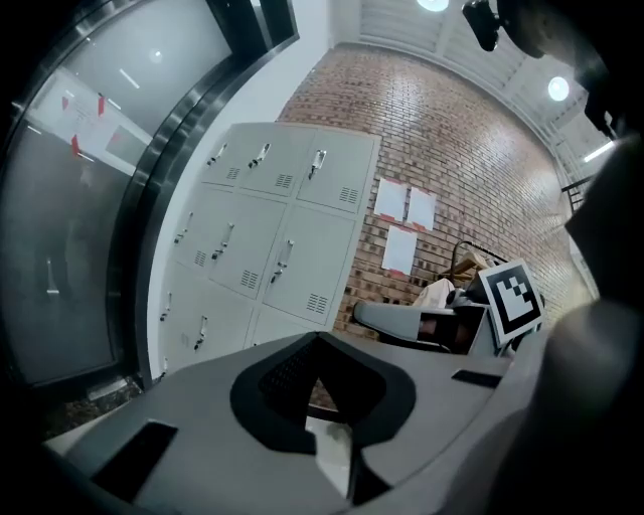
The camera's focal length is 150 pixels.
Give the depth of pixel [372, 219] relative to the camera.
The depth is 39.9 in.
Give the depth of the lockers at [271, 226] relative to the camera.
The depth is 23.9 in.
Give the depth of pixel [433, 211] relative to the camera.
The depth is 38.7 in.
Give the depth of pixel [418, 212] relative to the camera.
The depth is 39.1 in.
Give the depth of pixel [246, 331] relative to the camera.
The depth is 22.1 in.
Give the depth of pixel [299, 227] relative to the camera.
The depth is 23.5 in.
